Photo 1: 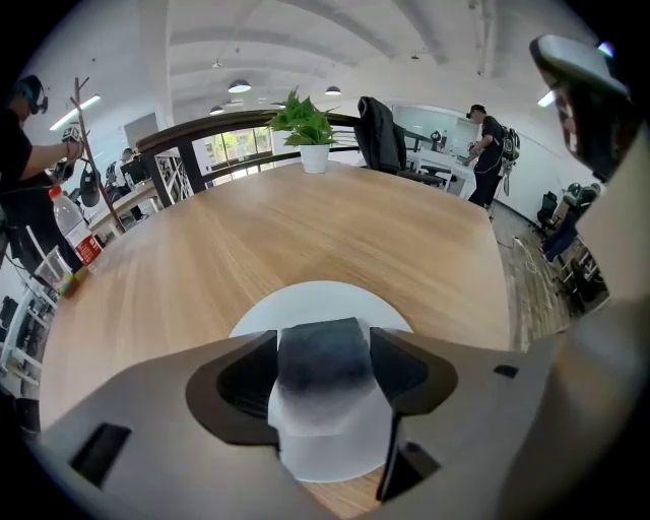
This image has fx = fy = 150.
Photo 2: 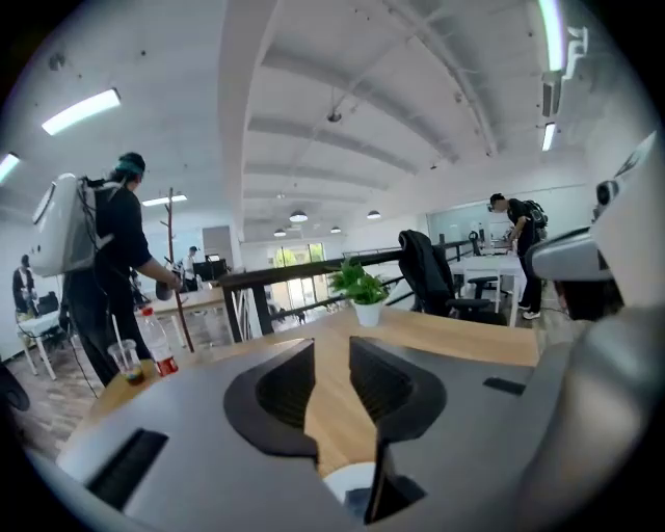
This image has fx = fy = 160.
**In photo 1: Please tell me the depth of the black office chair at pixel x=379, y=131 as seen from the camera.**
821 millimeters

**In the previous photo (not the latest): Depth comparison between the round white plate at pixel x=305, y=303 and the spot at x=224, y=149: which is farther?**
the spot at x=224, y=149

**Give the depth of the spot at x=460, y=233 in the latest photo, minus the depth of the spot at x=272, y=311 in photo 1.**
5151 millimeters

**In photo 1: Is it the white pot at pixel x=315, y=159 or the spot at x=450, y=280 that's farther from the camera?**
the white pot at pixel x=315, y=159

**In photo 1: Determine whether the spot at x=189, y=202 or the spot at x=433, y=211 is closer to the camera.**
the spot at x=433, y=211

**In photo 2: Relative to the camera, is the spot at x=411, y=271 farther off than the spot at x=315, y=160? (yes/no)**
no

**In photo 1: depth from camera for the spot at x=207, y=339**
114 millimeters

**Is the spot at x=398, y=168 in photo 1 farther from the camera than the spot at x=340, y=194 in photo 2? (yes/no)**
no

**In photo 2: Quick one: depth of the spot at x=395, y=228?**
6561 millimeters

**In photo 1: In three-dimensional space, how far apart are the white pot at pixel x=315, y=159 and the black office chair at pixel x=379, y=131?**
746 millimeters

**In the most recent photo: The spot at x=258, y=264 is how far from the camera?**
6915 millimeters

